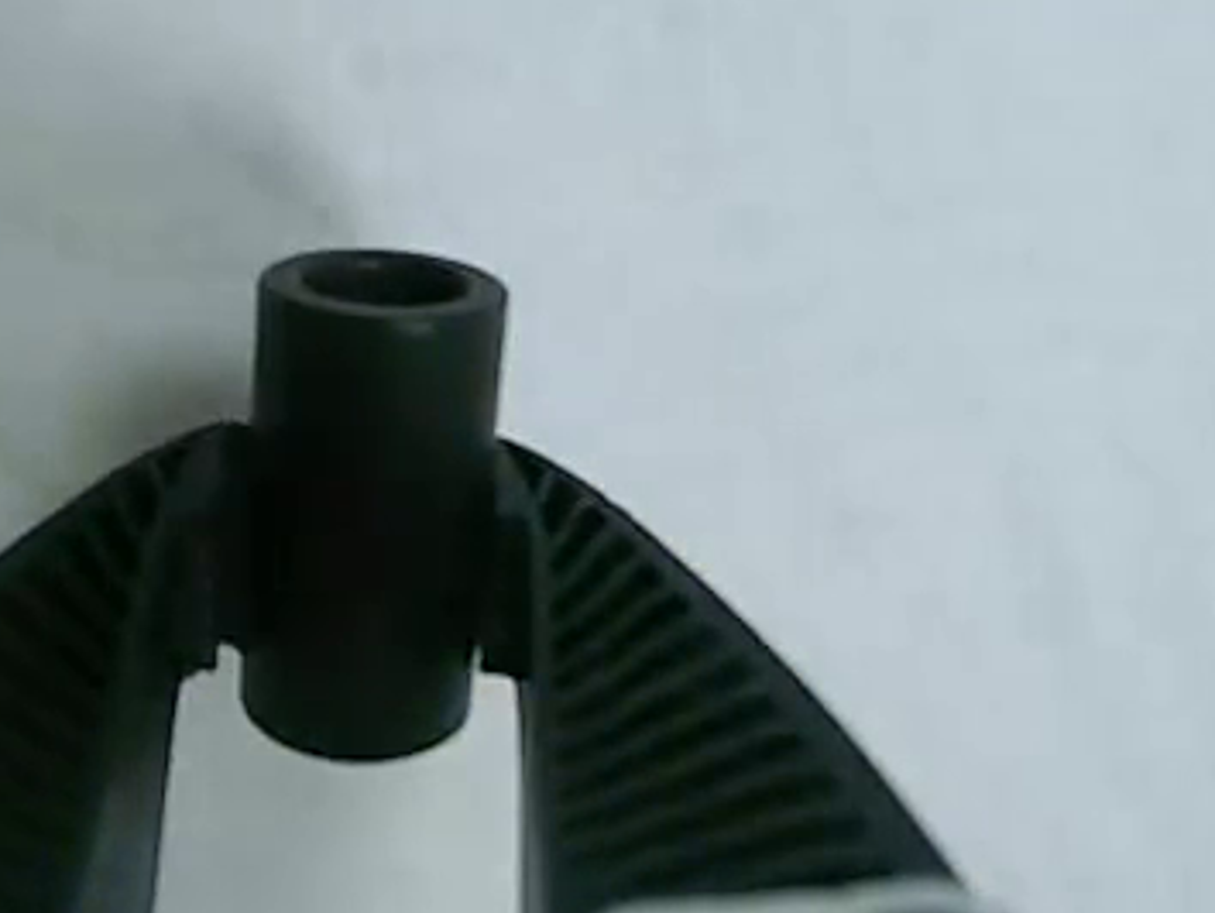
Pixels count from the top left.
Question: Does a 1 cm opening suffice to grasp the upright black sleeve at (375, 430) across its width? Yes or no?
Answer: No

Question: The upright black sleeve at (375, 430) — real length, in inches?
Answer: ~1.7 in

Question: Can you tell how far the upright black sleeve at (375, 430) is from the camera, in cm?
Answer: ~11.9 cm

